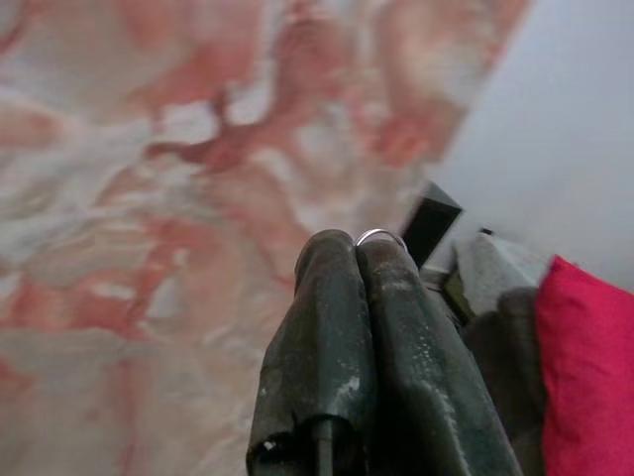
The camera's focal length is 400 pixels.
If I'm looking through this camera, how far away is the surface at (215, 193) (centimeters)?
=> 22.8 cm
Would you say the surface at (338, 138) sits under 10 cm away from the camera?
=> no
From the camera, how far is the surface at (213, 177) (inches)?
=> 8.7 in
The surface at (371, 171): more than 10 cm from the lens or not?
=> yes
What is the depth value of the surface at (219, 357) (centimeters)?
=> 30.5 cm
